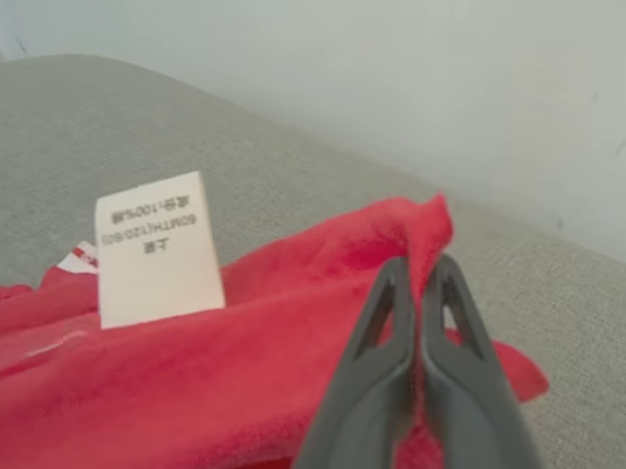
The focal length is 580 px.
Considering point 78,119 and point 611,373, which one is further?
point 78,119

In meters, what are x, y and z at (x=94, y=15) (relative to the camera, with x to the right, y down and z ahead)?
(-0.308, -0.315, 0.912)

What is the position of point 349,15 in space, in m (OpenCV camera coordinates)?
(0.038, -0.222, 0.590)

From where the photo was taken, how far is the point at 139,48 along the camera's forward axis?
865 millimetres

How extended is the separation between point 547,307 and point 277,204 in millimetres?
177

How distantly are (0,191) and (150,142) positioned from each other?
102 millimetres

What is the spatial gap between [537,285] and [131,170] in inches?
10.84

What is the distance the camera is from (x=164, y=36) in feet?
2.680

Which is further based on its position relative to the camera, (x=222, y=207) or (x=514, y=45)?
(x=514, y=45)

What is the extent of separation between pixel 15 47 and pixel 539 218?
38.94 inches

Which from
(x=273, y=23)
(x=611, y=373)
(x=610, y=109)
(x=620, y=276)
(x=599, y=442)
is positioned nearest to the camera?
(x=599, y=442)

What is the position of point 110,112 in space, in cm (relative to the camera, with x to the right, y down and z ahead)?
(-16.0, -9.8, 50.9)

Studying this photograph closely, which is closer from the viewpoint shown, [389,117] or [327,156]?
[327,156]

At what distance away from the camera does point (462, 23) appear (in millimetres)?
504

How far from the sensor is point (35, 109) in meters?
0.514

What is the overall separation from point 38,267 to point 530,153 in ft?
1.293

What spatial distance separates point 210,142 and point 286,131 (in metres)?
0.062

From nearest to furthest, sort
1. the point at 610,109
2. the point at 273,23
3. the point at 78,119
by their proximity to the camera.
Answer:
the point at 610,109, the point at 78,119, the point at 273,23

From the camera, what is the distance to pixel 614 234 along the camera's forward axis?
18.70 inches

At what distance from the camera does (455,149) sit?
22.12 inches

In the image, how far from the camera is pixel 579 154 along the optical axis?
0.472 m

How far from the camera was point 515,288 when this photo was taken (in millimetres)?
302

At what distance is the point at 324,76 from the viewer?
645 millimetres
